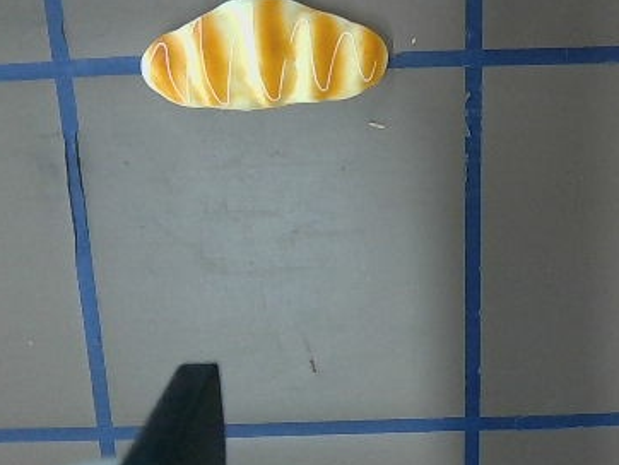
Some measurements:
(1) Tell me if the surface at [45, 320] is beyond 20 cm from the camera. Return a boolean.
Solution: True
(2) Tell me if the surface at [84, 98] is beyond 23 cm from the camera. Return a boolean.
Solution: True
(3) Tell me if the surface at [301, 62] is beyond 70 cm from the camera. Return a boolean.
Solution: False
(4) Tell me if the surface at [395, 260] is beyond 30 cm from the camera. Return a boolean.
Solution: True
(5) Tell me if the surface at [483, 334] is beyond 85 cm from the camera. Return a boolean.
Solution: False
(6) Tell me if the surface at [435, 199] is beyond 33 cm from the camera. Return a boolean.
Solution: True
